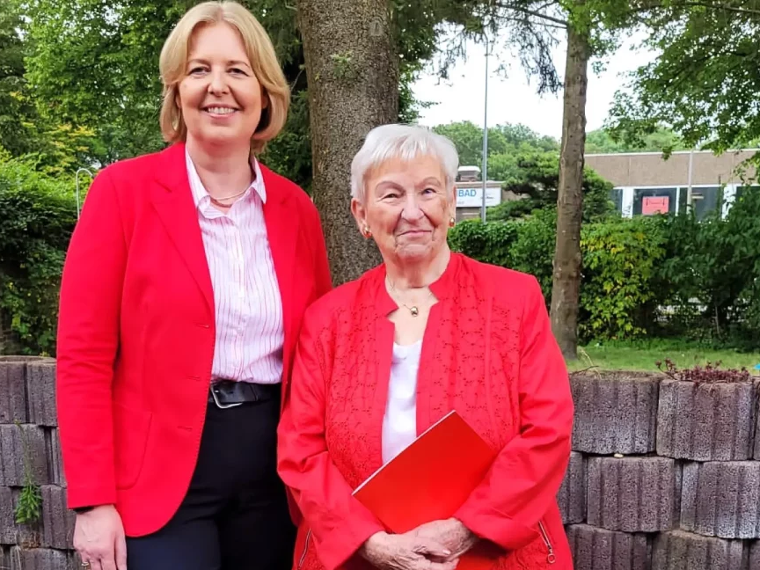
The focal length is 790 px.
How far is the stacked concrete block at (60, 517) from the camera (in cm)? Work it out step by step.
Edges: (58, 485), (59, 549)
Actual size ≈ 27.4 cm
Size in pixels = √((59 - 58)² + (549 - 485)²) = 64 px
Distance = focal length × actual size / size in pixels = 790 × 27.4 / 64 = 338.2 cm
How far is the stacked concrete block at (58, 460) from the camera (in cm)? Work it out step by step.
Edges: (55, 427), (58, 485)
Actual size ≈ 24.7 cm
Size in pixels = √((58 - 55)² + (485 - 427)²) = 58 px
Distance = focal length × actual size / size in pixels = 790 × 24.7 / 58 = 336.4 cm
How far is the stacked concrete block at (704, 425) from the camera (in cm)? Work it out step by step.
Edges: (657, 420), (752, 420)
Actual size ≈ 32.8 cm
Size in pixels = 752 - 657 = 95 px
Distance = focal length × actual size / size in pixels = 790 × 32.8 / 95 = 272.8 cm
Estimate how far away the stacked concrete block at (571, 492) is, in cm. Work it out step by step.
Edges: (572, 451), (571, 524)
Actual size ≈ 26.5 cm
Size in pixels = √((572 - 571)² + (524 - 451)²) = 73 px
Distance = focal length × actual size / size in pixels = 790 × 26.5 / 73 = 286.8 cm
